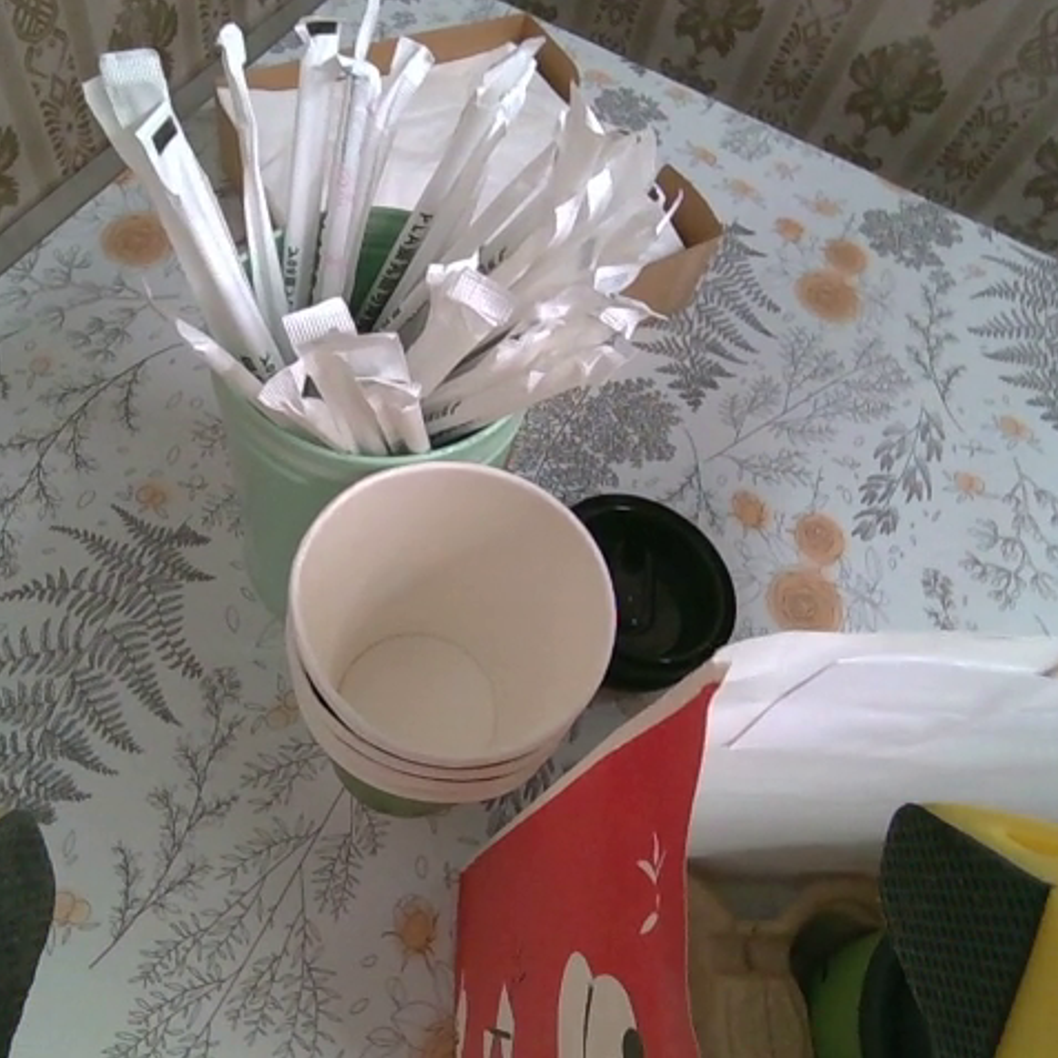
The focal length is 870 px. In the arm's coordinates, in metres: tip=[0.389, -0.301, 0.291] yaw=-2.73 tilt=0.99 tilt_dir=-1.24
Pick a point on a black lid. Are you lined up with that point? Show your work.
Black lid: at (673, 584)
Spot straight below the gripper: (380, 981)
Gap right in the image ≈ 0.131 m
Gap up in the image ≈ 0.164 m
Image right, in the arm's axes = (cos(yaw), sin(yaw)) = (cos(-2.73), sin(-2.73)) = (-0.916, -0.400)
Image up, in the arm's axes = (-sin(yaw), cos(yaw)) = (0.400, -0.916)
Move = gap right × image right + gap up × image up = 0.131 × (-0.916, -0.400) + 0.164 × (0.400, -0.916) = (-0.054, -0.203) m
Goal = tip + move = (0.389, -0.301) + (-0.054, -0.203) = (0.335, -0.504) m
Distance to move = √((-0.054)² + (-0.203)²) = 0.210 m
Lined up (within 0.02 m)? 0.210 ≥ 0.02, so no
